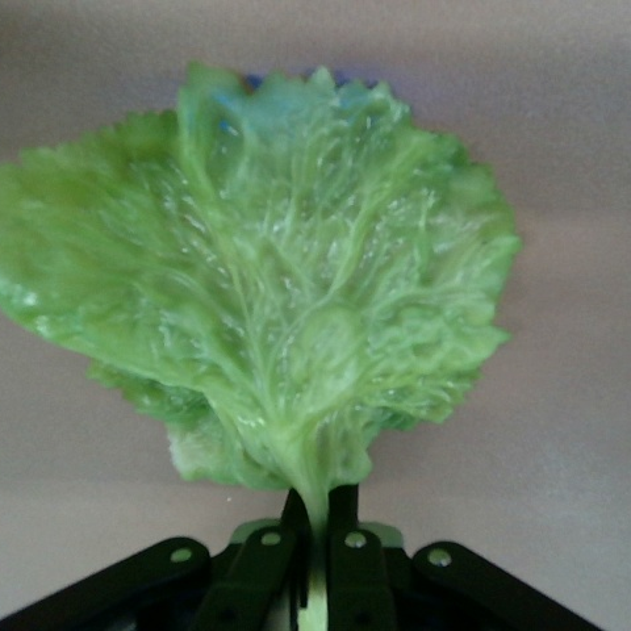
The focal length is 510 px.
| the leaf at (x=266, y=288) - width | 10.2cm |
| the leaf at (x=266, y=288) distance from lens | 10.3cm |
